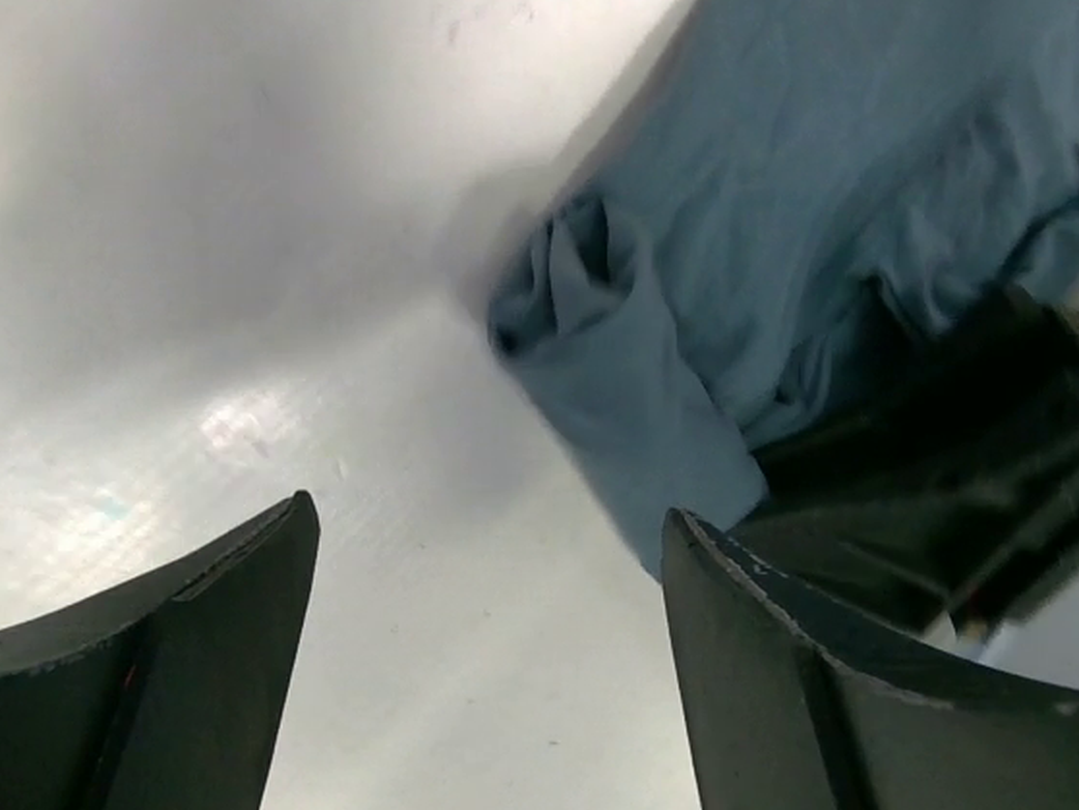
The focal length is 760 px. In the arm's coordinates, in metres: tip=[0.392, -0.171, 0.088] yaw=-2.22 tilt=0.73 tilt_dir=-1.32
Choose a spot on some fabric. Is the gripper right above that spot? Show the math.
Fabric: at (851, 157)
Spot straight below the gripper: (369, 416)
Gap right in the image ≈ 0.156 m
Gap up in the image ≈ 0.071 m
Image right, in the arm's axes = (cos(yaw), sin(yaw)) = (cos(-2.22), sin(-2.22)) = (-0.605, -0.797)
Image up, in the arm's axes = (-sin(yaw), cos(yaw)) = (0.797, -0.605)
Move = gap right × image right + gap up × image up = 0.156 × (-0.605, -0.797) + 0.071 × (0.797, -0.605) = (-0.038, -0.167) m
New position = tip + move = (0.392, -0.171) + (-0.038, -0.167) = (0.354, -0.338) m
Length of the move = √((-0.038)² + (-0.167)²) = 0.171 m
Lined up (within 0.02 m)? 0.171 ≥ 0.02, so no
